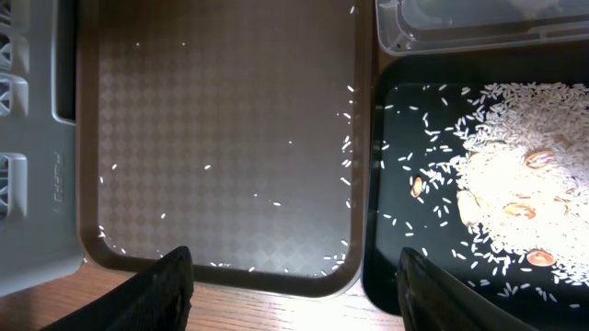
Q: Which side would I find the black tray at x=555, y=63 on relative to my fingers, left or right?
A: right
Q: would 0.34 m of forward travel leave the gripper short of the black tray at x=555, y=63
A: no
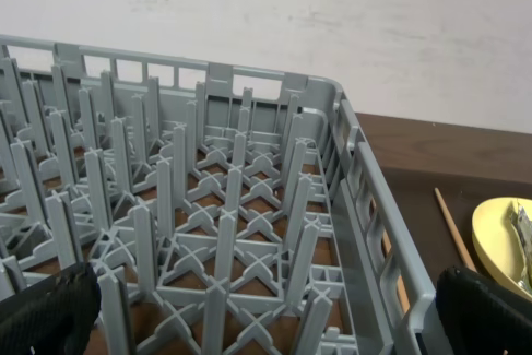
Q: Which side would I find the plate at x=496, y=241 on relative to my fingers, left or right?
A: right
Q: would 0.3 m of forward travel leave the gripper short of the plate at x=496, y=241
A: no
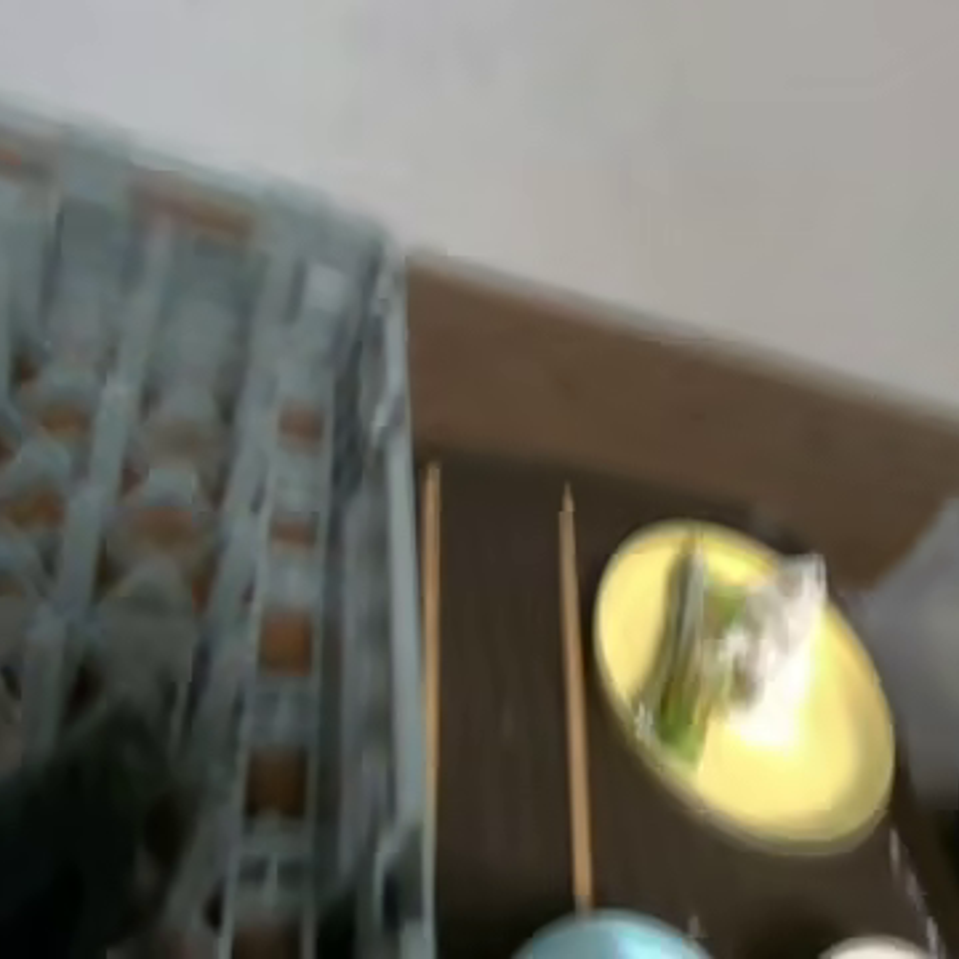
Q: Which side would I find the wooden chopstick at x=566, y=520 on relative to my fingers, left or right?
A: right
Q: would 0.5 m of forward travel leave the gripper short of the wooden chopstick at x=566, y=520
A: no
